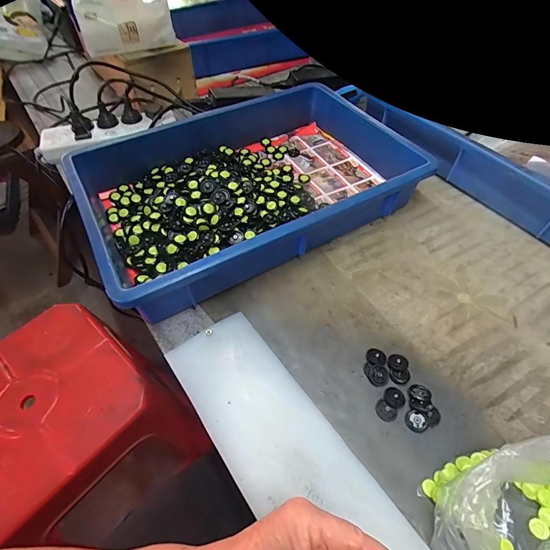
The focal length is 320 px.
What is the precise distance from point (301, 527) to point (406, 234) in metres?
0.370

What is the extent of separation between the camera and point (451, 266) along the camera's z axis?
0.416m

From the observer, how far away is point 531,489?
0.886 ft

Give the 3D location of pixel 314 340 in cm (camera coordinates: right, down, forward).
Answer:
(4.3, 7.3, 35.6)

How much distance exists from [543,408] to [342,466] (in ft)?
0.681

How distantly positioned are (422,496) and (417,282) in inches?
8.96

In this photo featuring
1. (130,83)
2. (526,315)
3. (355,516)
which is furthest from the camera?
(130,83)

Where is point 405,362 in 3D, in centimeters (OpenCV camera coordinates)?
(13.4, 9.1, 33.4)

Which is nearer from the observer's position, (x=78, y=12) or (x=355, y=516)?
(x=355, y=516)

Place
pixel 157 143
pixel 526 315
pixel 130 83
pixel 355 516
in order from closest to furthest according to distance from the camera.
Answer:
pixel 355 516, pixel 526 315, pixel 157 143, pixel 130 83

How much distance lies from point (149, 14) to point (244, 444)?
645 millimetres

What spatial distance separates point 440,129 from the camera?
46.9cm

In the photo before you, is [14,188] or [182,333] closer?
[182,333]

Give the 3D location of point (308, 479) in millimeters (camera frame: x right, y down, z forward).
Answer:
(28, 171, 269)

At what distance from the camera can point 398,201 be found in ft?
1.441

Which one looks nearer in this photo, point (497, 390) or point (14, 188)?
point (497, 390)

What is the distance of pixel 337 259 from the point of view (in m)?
0.424

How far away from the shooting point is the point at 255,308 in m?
0.376

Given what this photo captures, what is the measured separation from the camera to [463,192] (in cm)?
49.4

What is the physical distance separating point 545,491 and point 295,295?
28.0cm

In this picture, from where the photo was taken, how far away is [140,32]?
0.535 metres

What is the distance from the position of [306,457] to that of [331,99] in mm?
513

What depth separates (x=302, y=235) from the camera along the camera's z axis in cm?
37.7
